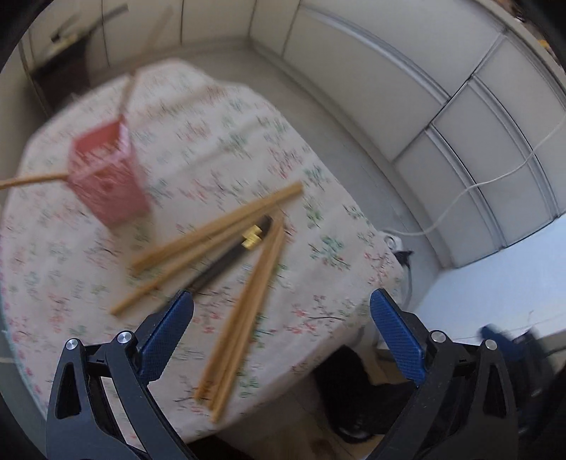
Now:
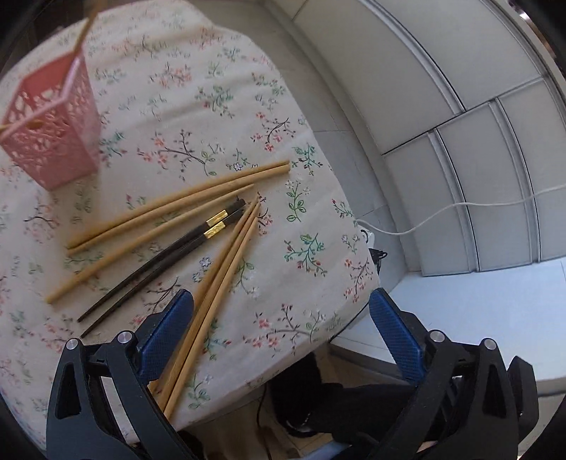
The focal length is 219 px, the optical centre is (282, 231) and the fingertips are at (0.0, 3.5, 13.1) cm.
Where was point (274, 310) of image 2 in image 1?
[308, 301]
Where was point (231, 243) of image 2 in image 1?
[266, 251]
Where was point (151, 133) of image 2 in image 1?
[188, 177]
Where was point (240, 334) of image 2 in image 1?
[281, 323]
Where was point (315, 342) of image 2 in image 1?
[350, 327]
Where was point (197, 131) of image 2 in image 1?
[225, 171]
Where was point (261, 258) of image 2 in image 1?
[291, 260]
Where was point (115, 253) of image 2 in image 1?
[172, 269]
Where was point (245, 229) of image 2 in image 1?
[275, 238]
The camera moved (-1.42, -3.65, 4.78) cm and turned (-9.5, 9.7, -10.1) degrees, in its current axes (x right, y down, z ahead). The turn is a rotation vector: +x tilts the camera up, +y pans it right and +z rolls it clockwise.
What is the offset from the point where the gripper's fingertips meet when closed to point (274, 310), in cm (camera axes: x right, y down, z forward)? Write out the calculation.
Same point in image 1: (308, 301)
Lens distortion: small
Without the rotation = (308, 301) rotated by (9.5, -9.7, 10.1) degrees = (262, 263)
Shift in y = 263 − 310 = -47 px
Pixels from centre = 263 − 231 = 32 px
Depth = (focal length × move down − pixels from centre × move ahead) / shift = (219 × (-3.65) − 32 × 4.78) / (-47) = (-799.35 − 152.96) / (-47) = -952.31 / (-47) = 20.3 cm
Right of the camera ≈ -0.8 cm
Down from the camera ≈ 7.7 cm
From the fingertips = (right, down, depth) − fingertips = (-0.8, 7.7, 20.3) − (0.0, 3.5, 13.1) = (-0.8, 4.2, 7.2) cm
Between the fingers? no
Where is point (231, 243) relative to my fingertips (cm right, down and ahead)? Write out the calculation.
Same point in image 1: (266, 251)
Lens distortion: small
Without the rotation = (266, 251) rotated by (9.5, -9.7, 10.1) degrees = (228, 208)
Shift in y = 208 − 243 = -35 px
Pixels from centre = 208 − 231 = -23 px
Depth = (focal length × move down − pixels from centre × move ahead) / shift = (219 × (-3.65) − (-23) × 4.78) / (-35) = (-799.35 − (-109.94)) / (-35) = -689.41 / (-35) = 19.7 cm
Right of the camera = (x − centre x) × depth / focal length = (231 − 282) × 19.7 / 219 = -4.6 cm
Down from the camera = (y − centre y) × depth / focal length = (243 − 231) × 19.7 / 219 = 1.1 cm
From the fingertips = (right, down, depth) − fingertips = (-4.6, 1.1, 19.7) − (0.0, 3.5, 13.1) = (-4.6, -2.4, 6.6) cm
Between the fingers? no
